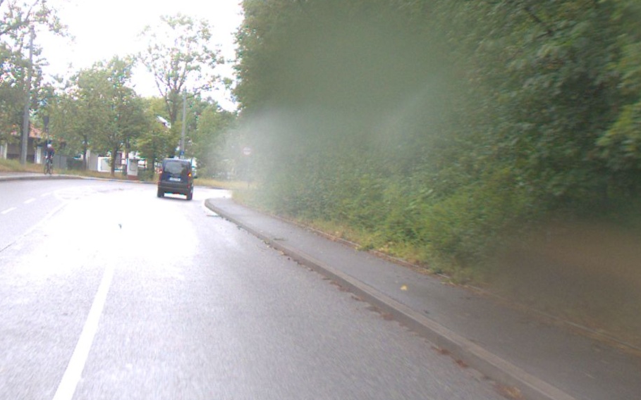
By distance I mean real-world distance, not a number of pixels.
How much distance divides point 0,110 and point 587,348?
2301 inches

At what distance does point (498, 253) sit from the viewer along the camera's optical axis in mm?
14802

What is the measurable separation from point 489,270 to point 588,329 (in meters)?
4.04

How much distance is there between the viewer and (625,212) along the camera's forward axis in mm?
12814

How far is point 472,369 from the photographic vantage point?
9.07m

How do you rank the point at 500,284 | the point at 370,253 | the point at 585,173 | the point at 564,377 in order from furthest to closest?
the point at 370,253 → the point at 500,284 → the point at 585,173 → the point at 564,377

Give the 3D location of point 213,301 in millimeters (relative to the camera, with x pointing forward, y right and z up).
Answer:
(12871, -1214, -1091)

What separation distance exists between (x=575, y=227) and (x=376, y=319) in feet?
10.1

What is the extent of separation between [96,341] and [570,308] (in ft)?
15.8

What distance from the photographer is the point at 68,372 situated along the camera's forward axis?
26.9 feet

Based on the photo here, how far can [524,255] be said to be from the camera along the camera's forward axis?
45.7 ft

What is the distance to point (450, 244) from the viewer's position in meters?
16.2

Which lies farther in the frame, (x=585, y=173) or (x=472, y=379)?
(x=585, y=173)

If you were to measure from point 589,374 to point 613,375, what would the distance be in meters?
0.16

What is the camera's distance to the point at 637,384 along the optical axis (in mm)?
7906

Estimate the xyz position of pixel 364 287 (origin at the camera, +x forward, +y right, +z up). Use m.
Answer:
(14.20, 0.54, -1.03)

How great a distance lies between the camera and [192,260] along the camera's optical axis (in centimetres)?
1780

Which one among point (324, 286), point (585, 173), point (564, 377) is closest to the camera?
point (564, 377)

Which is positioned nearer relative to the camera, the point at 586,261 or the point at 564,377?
the point at 564,377

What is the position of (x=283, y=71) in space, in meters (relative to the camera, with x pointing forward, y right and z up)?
(38.64, -1.28, 4.18)

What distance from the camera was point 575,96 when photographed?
1254cm

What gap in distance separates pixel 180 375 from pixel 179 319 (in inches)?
119

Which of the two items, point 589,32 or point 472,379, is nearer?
point 472,379
